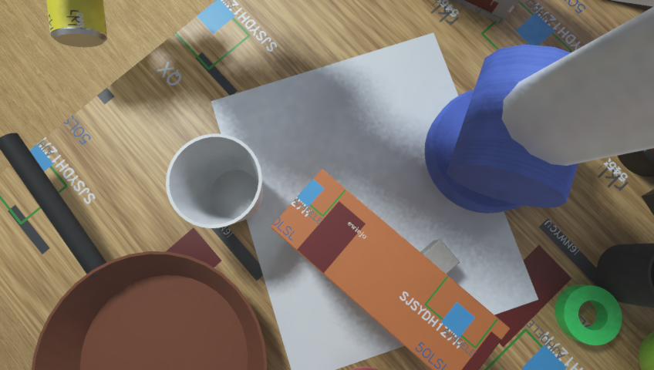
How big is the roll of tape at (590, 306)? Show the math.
Actual size ≈ 6.3 cm
Endpoints: (579, 341), (597, 287)
Size in the image = √((597 − 579)² + (341 − 287)²) = 57 px
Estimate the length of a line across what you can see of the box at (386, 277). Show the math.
Actual size ≈ 19.2 cm
Endpoints: (294, 199), (484, 360)
Size in the image = √((484 − 294)² + (360 − 199)²) = 249 px
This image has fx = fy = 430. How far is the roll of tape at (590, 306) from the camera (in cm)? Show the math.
Distance = focal length × actual size / size in the image = 430 × 6.3 / 57 = 47.5 cm
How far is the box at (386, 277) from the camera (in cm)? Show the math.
Distance = focal length × actual size / size in the image = 430 × 19.2 / 249 = 33.2 cm
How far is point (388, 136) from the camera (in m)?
0.524
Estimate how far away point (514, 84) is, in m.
0.382
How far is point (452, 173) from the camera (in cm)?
43.3
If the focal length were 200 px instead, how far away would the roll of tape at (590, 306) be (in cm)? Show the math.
Distance = focal length × actual size / size in the image = 200 × 6.3 / 57 = 22.1 cm
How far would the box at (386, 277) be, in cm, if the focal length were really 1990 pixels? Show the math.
Distance = focal length × actual size / size in the image = 1990 × 19.2 / 249 = 153.4 cm
